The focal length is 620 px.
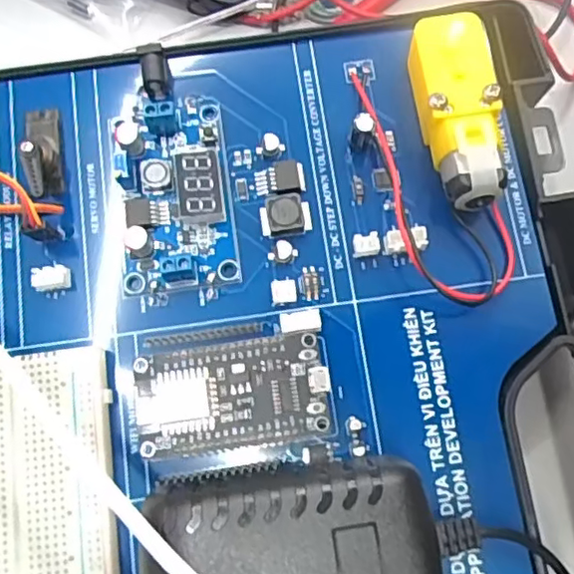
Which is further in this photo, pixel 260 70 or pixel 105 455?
pixel 260 70

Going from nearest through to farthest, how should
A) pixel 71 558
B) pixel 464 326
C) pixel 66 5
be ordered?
1. pixel 71 558
2. pixel 464 326
3. pixel 66 5

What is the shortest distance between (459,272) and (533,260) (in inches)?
0.99

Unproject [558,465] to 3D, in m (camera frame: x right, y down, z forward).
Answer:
(0.101, 0.066, 0.229)

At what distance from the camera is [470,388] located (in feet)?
0.65

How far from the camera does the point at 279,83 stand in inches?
8.79

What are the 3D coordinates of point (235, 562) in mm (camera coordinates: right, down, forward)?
(-13, 68, 152)

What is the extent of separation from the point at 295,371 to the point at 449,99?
0.10m

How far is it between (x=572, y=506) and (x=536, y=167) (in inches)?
4.87

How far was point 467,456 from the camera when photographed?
7.64 inches

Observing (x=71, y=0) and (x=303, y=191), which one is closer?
(x=303, y=191)

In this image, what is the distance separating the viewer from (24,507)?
0.18 meters

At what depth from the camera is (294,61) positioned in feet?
0.74

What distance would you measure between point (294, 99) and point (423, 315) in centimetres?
9.0

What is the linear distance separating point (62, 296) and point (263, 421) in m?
0.08

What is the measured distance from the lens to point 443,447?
0.19m

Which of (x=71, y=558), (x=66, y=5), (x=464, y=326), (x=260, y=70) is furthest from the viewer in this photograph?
(x=66, y=5)

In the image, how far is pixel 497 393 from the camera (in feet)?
0.65

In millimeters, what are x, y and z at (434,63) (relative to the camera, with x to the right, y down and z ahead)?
(49, -74, 203)

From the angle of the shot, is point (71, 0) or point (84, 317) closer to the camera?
point (84, 317)

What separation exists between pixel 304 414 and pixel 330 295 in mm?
43

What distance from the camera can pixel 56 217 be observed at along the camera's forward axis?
0.696 ft

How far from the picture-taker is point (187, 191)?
8.13 inches
